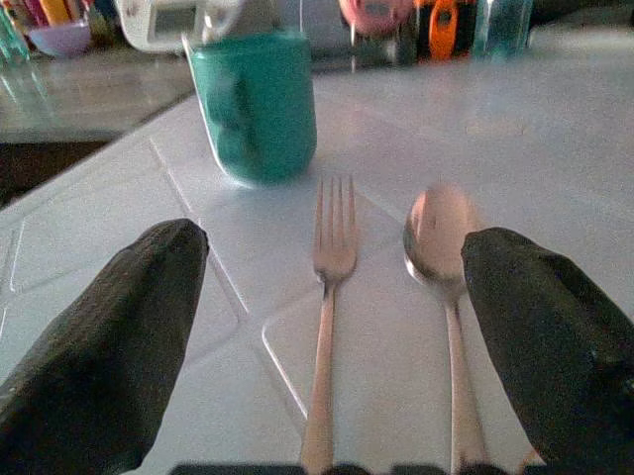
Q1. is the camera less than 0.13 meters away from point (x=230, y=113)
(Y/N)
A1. N

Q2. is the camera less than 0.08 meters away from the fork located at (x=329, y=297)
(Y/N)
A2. N

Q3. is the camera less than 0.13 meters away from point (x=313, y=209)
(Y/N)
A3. N

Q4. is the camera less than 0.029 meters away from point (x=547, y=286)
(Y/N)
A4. N

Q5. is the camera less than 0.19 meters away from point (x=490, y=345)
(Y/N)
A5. Y

